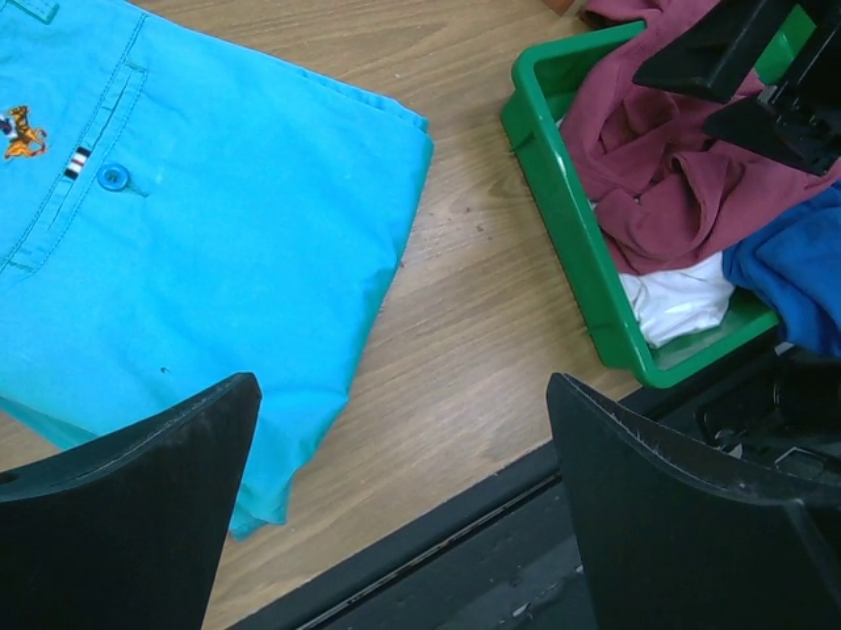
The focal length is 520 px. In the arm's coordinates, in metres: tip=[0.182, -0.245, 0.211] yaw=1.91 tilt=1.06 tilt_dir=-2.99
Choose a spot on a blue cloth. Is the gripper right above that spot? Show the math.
Blue cloth: at (246, 246)
Going straight down, the gripper lands at: (327, 393)
Gap right in the image ≈ -0.050 m
Gap up in the image ≈ 0.088 m
Image right, in the arm's axes = (cos(yaw), sin(yaw)) = (cos(1.91), sin(1.91)) = (-0.333, 0.943)
Image up, in the arm's axes = (-sin(yaw), cos(yaw)) = (-0.943, -0.333)
Move = gap right × image right + gap up × image up = -0.050 × (-0.333, 0.943) + 0.088 × (-0.943, -0.333) = (-0.066, -0.076) m
New position = tip + move = (0.182, -0.245) + (-0.066, -0.076) = (0.116, -0.321) m
Length of the move = √((-0.066)² + (-0.076)²) = 0.101 m
Lined up (within 0.02 m)? 0.101 ≥ 0.02, so no
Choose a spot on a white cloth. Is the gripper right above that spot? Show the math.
White cloth: at (678, 302)
Going straight down, the gripper lands at: (327, 393)
Gap right in the image ≈ 0.276 m
Gap up in the image ≈ 0.073 m
Image right, in the arm's axes = (cos(yaw), sin(yaw)) = (cos(1.91), sin(1.91)) = (-0.333, 0.943)
Image up, in the arm's axes = (-sin(yaw), cos(yaw)) = (-0.943, -0.333)
Move = gap right × image right + gap up × image up = 0.276 × (-0.333, 0.943) + 0.073 × (-0.943, -0.333) = (-0.161, 0.236) m
New position = tip + move = (0.182, -0.245) + (-0.161, 0.236) = (0.021, -0.009) m
Length of the move = √((-0.161)² + 0.236²) = 0.286 m
Lined up (within 0.02 m)? 0.286 ≥ 0.02, so no
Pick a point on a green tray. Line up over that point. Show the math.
Green tray: at (549, 71)
Going straight down, the gripper lands at: (327, 393)
Gap right in the image ≈ 0.149 m
Gap up in the image ≈ 0.229 m
Image right, in the arm's axes = (cos(yaw), sin(yaw)) = (cos(1.91), sin(1.91)) = (-0.333, 0.943)
Image up, in the arm's axes = (-sin(yaw), cos(yaw)) = (-0.943, -0.333)
Move = gap right × image right + gap up × image up = 0.149 × (-0.333, 0.943) + 0.229 × (-0.943, -0.333) = (-0.266, 0.064) m
New position = tip + move = (0.182, -0.245) + (-0.266, 0.064) = (-0.084, -0.181) m
Length of the move = √((-0.266)² + 0.064²) = 0.274 m
Lined up before moving (within 0.02 m)? 0.274 ≥ 0.02, so no
